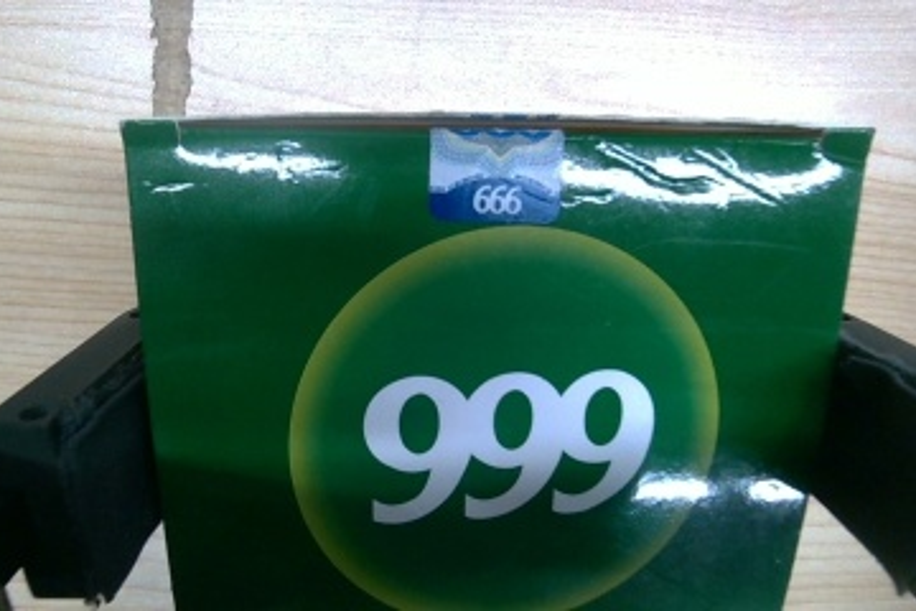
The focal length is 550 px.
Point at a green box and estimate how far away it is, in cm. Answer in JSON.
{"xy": [489, 314], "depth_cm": 6.0}
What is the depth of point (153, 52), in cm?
12.4
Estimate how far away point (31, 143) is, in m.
0.13
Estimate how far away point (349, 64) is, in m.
0.13
